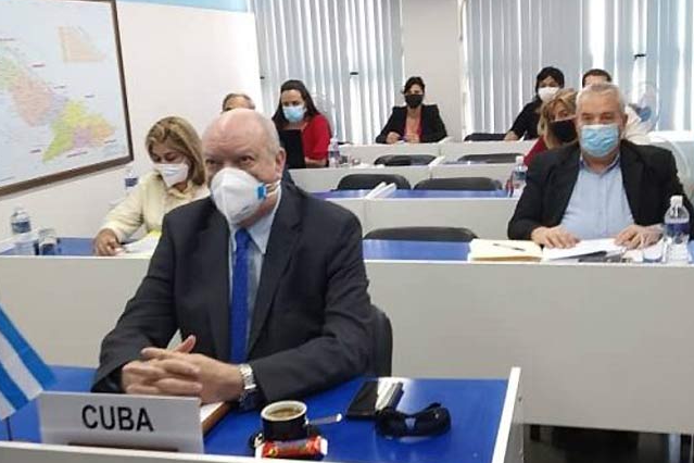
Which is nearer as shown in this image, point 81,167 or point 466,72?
point 81,167

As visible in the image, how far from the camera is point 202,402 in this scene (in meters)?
1.57

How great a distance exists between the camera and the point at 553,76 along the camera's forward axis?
5.99 meters

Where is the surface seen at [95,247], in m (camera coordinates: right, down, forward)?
(-1.00, 0.06, 3.18)

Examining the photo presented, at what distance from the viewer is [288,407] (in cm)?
146

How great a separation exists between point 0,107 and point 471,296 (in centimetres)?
281

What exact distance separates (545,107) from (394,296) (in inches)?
55.8

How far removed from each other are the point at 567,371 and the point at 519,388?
115cm

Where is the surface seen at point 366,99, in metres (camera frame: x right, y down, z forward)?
(0.19, -1.27, 7.70)

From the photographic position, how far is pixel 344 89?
7.72 metres

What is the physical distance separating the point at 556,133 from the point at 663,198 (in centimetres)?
80

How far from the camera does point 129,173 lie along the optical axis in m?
5.32

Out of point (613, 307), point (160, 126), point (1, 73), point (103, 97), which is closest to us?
point (613, 307)

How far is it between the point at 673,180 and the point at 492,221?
1.11 m

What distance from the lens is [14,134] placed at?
14.0ft

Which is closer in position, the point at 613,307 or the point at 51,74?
the point at 613,307

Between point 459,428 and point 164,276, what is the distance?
0.86 metres

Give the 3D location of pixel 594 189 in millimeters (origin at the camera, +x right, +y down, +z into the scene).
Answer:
(884, -149, 2885)

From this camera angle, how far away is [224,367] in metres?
1.59

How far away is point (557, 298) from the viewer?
102 inches

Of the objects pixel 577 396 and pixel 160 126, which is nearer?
pixel 577 396

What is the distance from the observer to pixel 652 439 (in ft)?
10.2

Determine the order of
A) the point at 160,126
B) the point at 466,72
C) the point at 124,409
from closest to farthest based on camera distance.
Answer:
the point at 124,409 → the point at 160,126 → the point at 466,72
